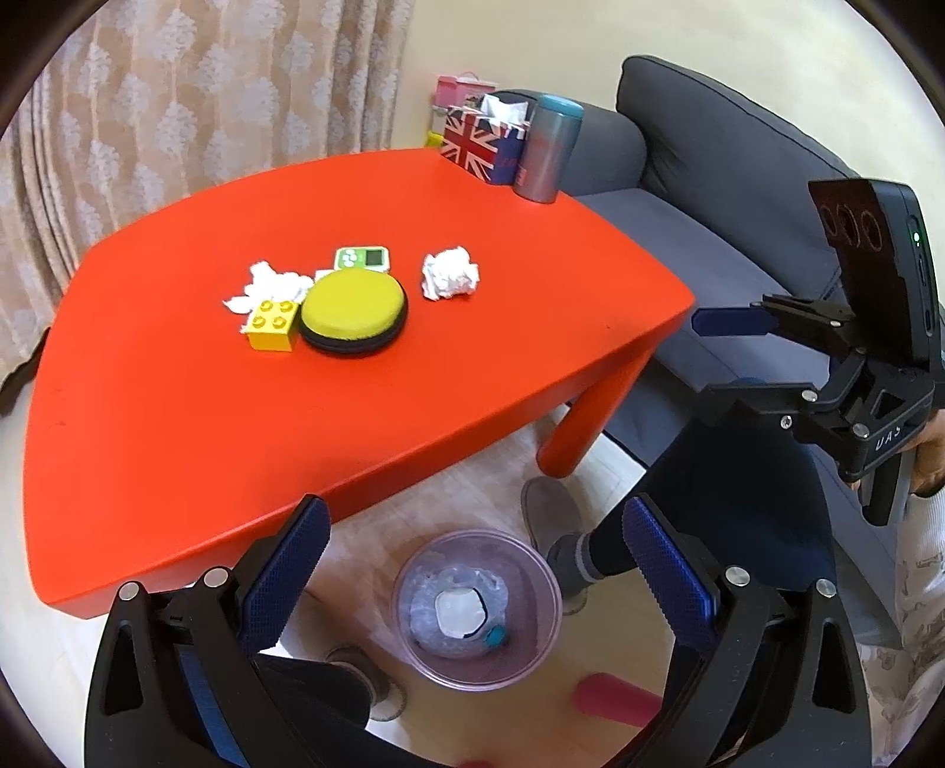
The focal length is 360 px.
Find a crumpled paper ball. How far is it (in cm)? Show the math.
Location: (450, 272)
Edge pixels: (422, 277), (478, 268)
Apparent size = √((478 - 422)² + (277 - 268)²) = 57 px
Physical size ≈ 4.5 cm
Depth = focal length · physical size / apparent size = 360 · 4.5 / 57 = 28.4 cm
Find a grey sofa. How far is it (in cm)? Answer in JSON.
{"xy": [739, 178], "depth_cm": 61.6}
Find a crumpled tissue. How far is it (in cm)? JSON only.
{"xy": [269, 287], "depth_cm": 23.6}
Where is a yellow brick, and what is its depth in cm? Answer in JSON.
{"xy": [273, 325], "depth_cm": 21.0}
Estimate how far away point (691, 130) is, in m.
0.625
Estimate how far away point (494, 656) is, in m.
0.467
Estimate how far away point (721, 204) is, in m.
0.701
